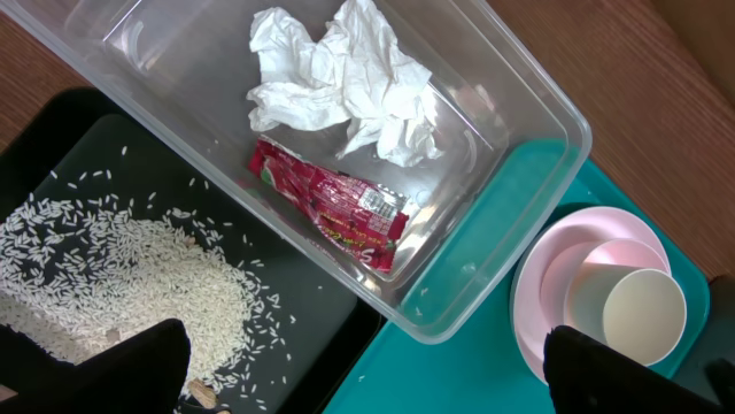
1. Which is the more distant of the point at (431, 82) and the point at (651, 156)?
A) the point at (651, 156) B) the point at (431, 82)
A
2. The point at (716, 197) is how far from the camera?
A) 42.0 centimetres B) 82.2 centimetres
A
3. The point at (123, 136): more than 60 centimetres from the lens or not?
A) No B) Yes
A
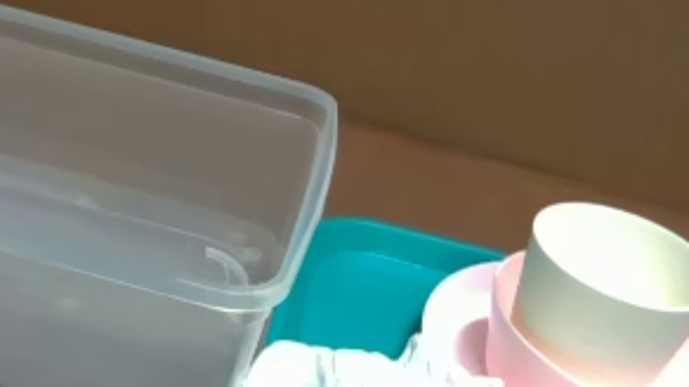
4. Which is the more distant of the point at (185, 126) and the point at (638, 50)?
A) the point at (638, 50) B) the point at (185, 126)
A
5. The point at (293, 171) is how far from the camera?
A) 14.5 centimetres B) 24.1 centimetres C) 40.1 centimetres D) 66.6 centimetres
C
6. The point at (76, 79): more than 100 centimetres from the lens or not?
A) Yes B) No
B
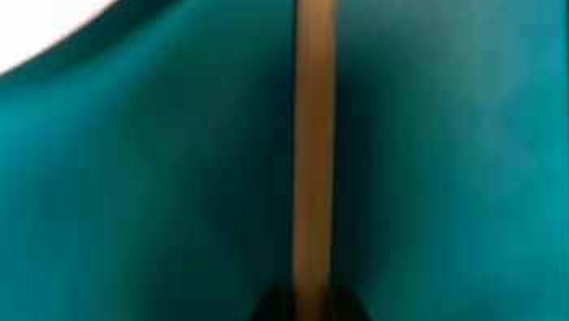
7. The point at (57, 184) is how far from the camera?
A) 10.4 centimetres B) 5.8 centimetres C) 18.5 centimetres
A
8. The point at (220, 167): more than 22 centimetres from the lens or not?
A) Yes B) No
B
